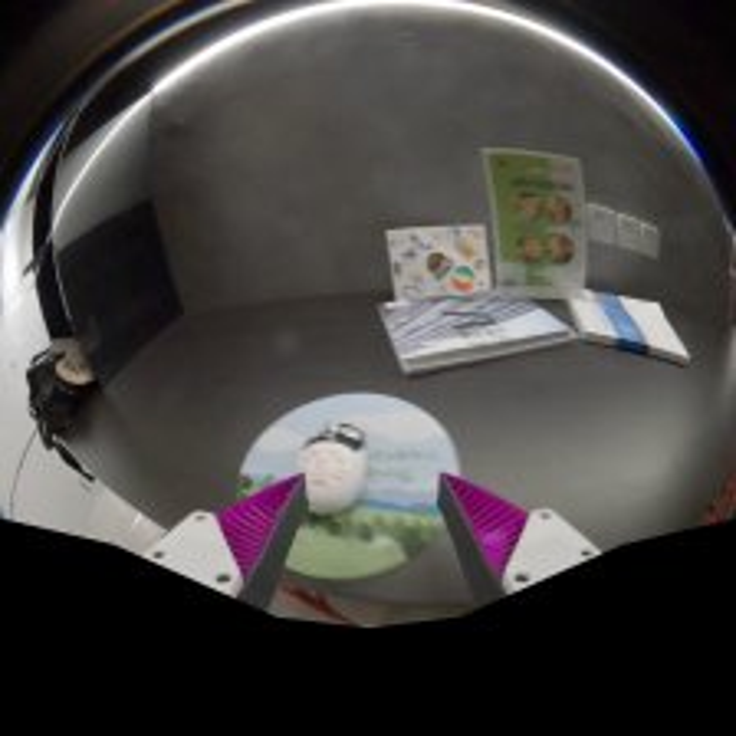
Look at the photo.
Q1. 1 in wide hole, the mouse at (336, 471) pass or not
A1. No.

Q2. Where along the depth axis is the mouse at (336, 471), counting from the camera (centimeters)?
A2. 22.4 cm.

